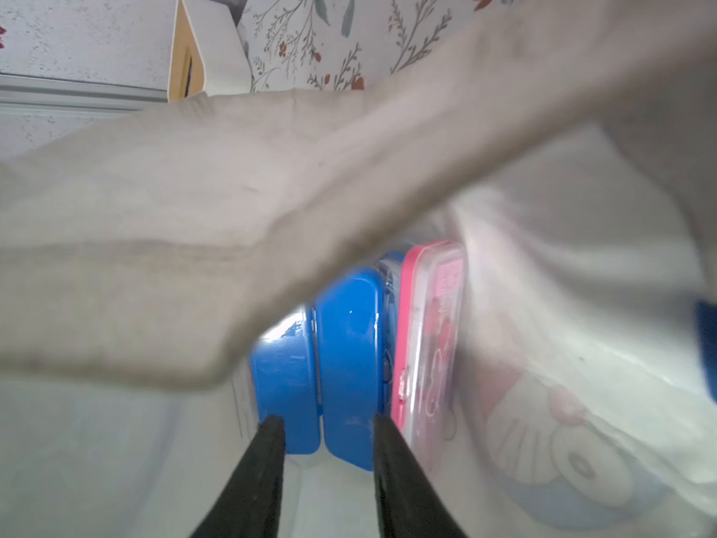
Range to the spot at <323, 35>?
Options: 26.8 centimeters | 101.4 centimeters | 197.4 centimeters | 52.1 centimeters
26.8 centimeters
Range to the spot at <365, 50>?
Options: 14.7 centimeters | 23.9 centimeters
23.9 centimeters
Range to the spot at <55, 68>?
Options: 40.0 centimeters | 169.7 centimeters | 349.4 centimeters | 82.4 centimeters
40.0 centimeters
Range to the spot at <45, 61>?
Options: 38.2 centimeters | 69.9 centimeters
38.2 centimeters
